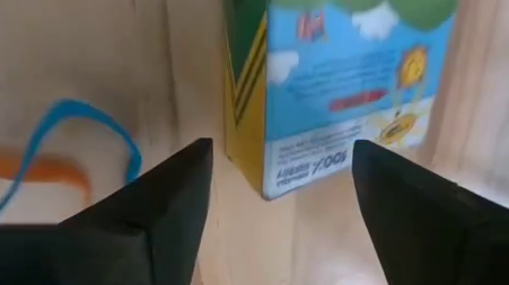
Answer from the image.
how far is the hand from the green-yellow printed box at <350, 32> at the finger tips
About 3.9 cm from the green-yellow printed box at <350, 32>.
